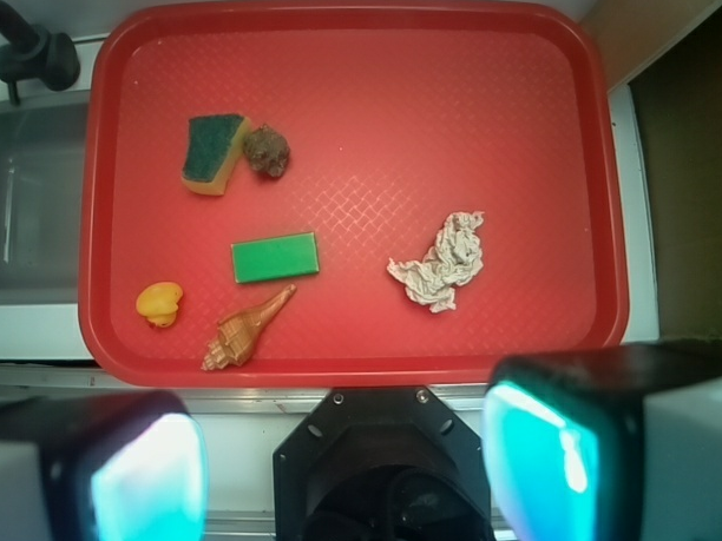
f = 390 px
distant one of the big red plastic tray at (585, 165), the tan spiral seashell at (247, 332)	big red plastic tray
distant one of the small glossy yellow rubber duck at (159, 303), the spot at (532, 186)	spot at (532, 186)
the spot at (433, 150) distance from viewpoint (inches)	11.9
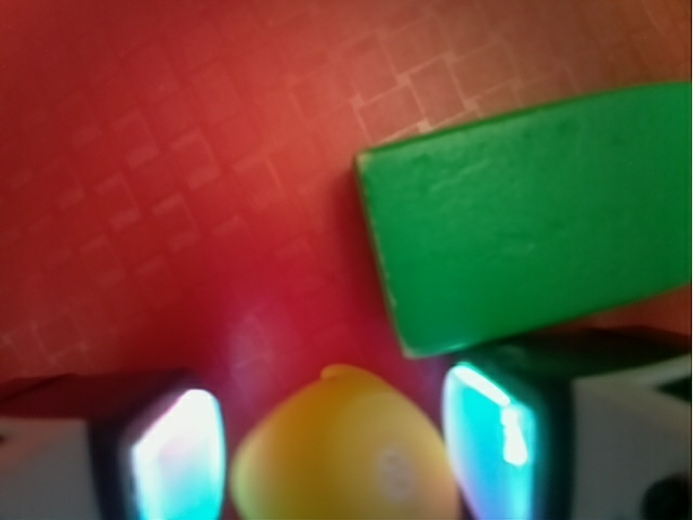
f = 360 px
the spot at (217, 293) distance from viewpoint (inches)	2.6
